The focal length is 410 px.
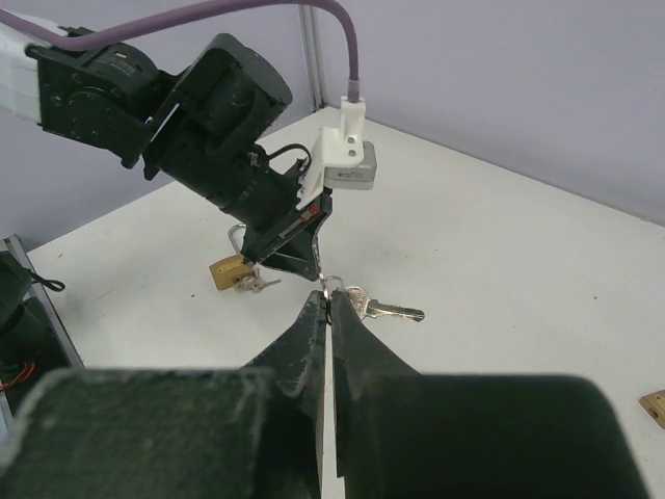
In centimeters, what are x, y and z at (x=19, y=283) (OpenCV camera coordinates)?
(-36.3, 3.5, 46.1)

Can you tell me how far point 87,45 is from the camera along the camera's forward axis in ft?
0.902

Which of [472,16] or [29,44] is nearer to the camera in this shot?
[29,44]

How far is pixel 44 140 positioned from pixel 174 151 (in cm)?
55.6

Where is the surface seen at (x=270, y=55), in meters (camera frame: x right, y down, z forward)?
(-0.144, -0.446, 0.911)

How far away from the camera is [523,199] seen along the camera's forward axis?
0.655m

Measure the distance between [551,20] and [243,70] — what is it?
51.9cm

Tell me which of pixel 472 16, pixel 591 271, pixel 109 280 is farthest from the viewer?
pixel 472 16

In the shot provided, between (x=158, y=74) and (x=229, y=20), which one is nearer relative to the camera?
(x=158, y=74)

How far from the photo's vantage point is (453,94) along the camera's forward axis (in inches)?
29.55

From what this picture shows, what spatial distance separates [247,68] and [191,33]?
61.4 cm

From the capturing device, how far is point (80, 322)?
1.815 ft

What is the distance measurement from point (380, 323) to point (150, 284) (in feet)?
1.131

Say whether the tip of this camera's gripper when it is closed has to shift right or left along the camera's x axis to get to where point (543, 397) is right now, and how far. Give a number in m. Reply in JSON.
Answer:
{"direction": "right", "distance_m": 0.019}

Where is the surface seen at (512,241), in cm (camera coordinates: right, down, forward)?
(26.0, -1.6, 58.6)

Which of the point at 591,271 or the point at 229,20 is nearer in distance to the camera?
the point at 591,271

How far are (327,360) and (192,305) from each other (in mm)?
511

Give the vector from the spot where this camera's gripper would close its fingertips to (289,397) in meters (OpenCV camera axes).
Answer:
(-0.003, -0.003, -0.107)

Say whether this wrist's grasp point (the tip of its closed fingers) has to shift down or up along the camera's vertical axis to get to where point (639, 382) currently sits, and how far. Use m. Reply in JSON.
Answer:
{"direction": "down", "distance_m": 0.117}

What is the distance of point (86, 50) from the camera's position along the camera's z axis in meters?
0.278

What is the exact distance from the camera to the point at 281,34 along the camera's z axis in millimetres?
906

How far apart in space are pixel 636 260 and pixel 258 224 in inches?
19.86

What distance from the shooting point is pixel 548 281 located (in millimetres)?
526

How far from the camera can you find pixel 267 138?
903mm

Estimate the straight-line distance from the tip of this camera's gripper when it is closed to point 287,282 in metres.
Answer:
0.426

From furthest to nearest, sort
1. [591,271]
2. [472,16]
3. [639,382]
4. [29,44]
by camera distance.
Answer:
[472,16] > [591,271] > [639,382] > [29,44]

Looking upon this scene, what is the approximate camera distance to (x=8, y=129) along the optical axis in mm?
653
